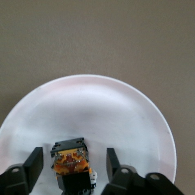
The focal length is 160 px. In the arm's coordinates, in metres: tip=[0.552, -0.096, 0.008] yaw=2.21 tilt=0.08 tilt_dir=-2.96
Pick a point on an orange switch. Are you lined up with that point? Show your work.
Orange switch: pixel (72, 163)
Going straight down, the gripper lands at: (75, 155)
Offset right in the picture ≈ -0.002 m
Offset up in the picture ≈ -0.001 m
Picture right, in the arm's axes = (cos(yaw), sin(yaw)) = (cos(2.21), sin(2.21)) = (-0.597, 0.803)
Picture up, in the arm's axes = (-sin(yaw), cos(yaw)) = (-0.803, -0.597)
Move = offset right · picture right + offset up · picture up = -0.002 · (-0.597, 0.803) + (-0.001) · (-0.803, -0.597) = (0.002, -0.001) m
Goal = tip + move = (0.552, -0.096) + (0.002, -0.001) = (0.554, -0.097) m
Distance to move = √(0.002² + (-0.001)²) = 0.002 m
Lined up (within 0.02 m)? 0.002 < 0.02, so yes
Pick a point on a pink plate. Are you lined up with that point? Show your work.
Pink plate: pixel (125, 110)
Going straight down, the gripper lands at: (75, 155)
Offset right in the picture ≈ 0.054 m
Offset up in the picture ≈ 0.046 m
Picture right, in the arm's axes = (cos(yaw), sin(yaw)) = (cos(2.21), sin(2.21)) = (-0.597, 0.803)
Picture up, in the arm's axes = (-sin(yaw), cos(yaw)) = (-0.803, -0.597)
Move = offset right · picture right + offset up · picture up = 0.054 · (-0.597, 0.803) + 0.046 · (-0.803, -0.597) = (-0.069, 0.016) m
Goal = tip + move = (0.552, -0.096) + (-0.069, 0.016) = (0.483, -0.080) m
Distance to move = √((-0.069)² + 0.016²) = 0.071 m
Lined up (within 0.02 m)? 0.071 ≥ 0.02, so no
